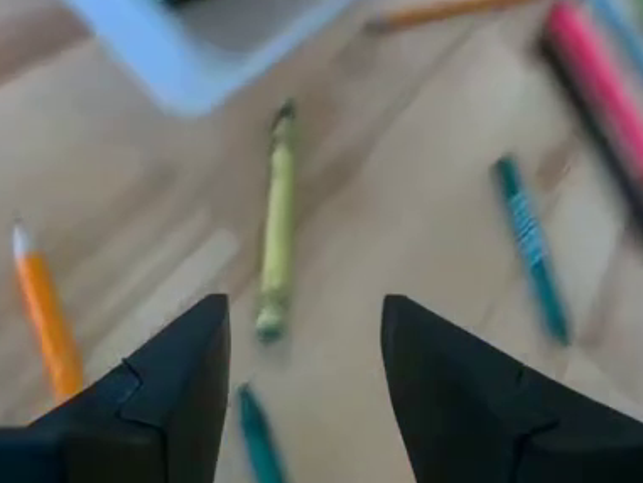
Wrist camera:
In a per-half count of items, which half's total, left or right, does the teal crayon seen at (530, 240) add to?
right
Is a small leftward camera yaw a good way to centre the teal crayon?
no
